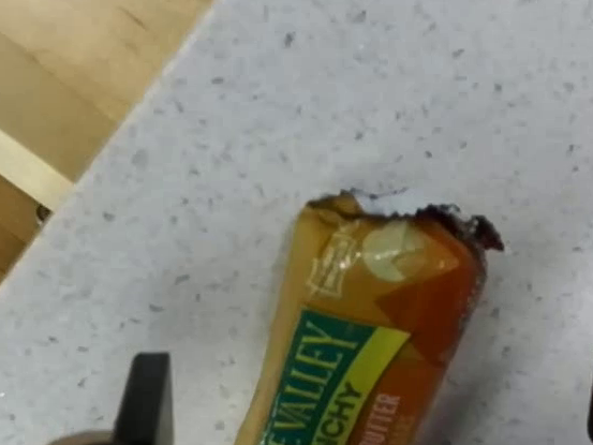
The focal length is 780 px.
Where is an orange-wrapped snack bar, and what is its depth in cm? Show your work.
Pixel: (383, 269)
Endpoints: (273, 326), (432, 397)
Apparent span = √((432 − 273)² + (397 − 326)²) = 174 px
Real span ≈ 4.0 cm
Depth = focal length × real span ÷ apparent span = 780 × 4.0 ÷ 174 = 17.9 cm
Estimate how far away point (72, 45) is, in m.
0.319
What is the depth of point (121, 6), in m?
0.313
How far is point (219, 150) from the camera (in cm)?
18.1
